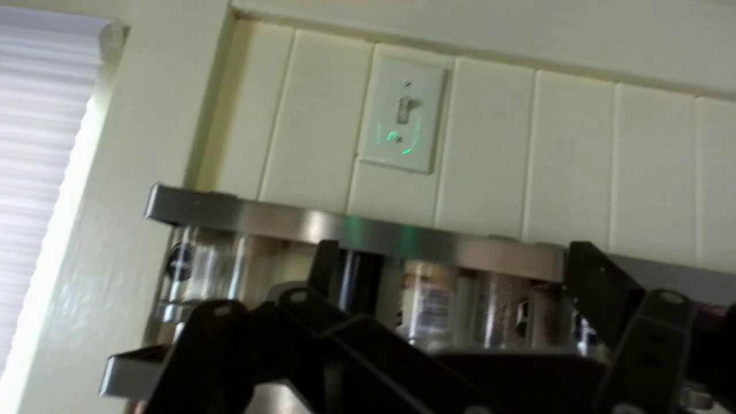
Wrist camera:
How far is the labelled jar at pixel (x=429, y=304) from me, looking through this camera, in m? Approximately 0.312 m.
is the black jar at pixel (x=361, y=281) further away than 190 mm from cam Yes
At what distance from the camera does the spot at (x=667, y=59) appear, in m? The camera is 0.434 m from the spot at (x=667, y=59).
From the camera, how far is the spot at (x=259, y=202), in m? Its depth is about 0.310 m.
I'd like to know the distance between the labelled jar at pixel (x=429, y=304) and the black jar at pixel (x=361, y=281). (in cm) Best guess: 5.8 cm.
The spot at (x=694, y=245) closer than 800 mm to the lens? Yes
